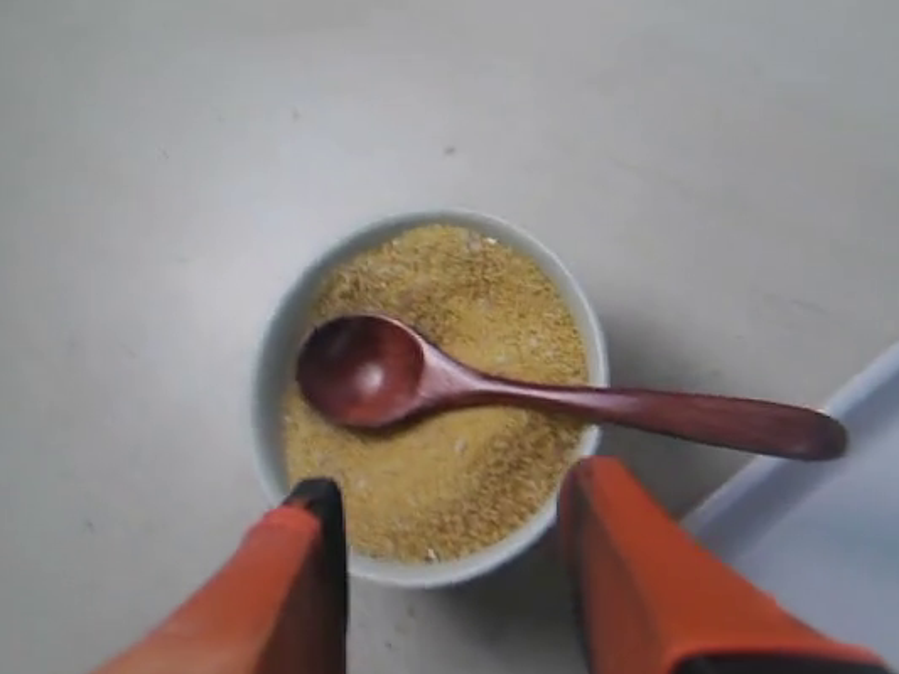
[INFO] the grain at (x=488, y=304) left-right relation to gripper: Right.
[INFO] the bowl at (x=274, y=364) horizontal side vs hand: Left.
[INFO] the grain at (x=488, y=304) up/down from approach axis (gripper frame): Down: 2.2cm.
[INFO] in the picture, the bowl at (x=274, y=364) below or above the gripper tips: Above.
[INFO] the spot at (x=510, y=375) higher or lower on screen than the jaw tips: Higher.
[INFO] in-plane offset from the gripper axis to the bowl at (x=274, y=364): Left: 6.1cm, then down: 4.5cm.
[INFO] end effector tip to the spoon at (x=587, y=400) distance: 13.0cm.
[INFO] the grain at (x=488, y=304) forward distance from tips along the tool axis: 16.4cm.
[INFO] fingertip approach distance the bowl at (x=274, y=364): 16.6cm.
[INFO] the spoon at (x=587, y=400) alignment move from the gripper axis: Right: 4.0cm, then down: 3.6cm.
